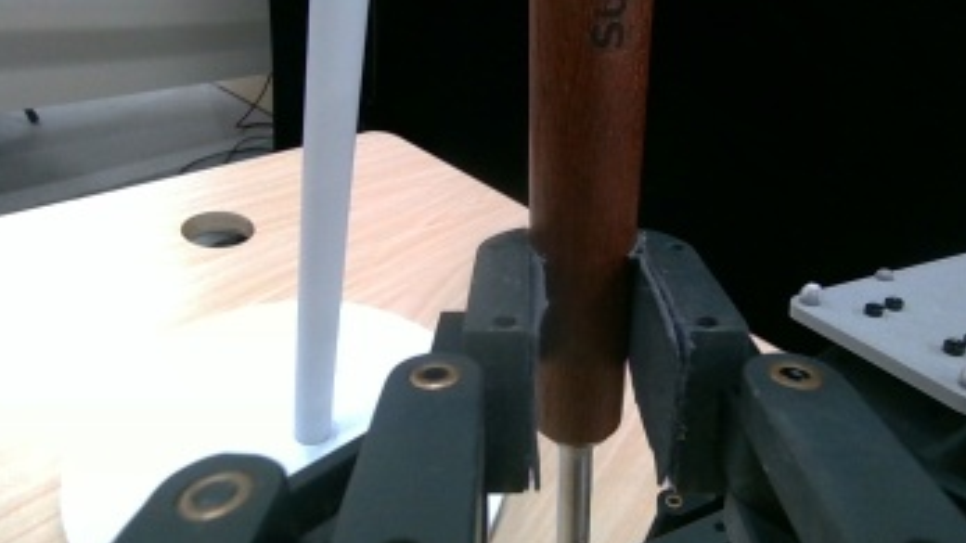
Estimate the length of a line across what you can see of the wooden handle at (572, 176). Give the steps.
Physical span ≈ 1.6 cm
Edge pixels: (530, 176), (638, 176)
Span in the image = 638 − 530 = 108 px
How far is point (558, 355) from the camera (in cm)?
10.2
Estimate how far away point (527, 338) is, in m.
0.08
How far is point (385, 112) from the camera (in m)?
1.09
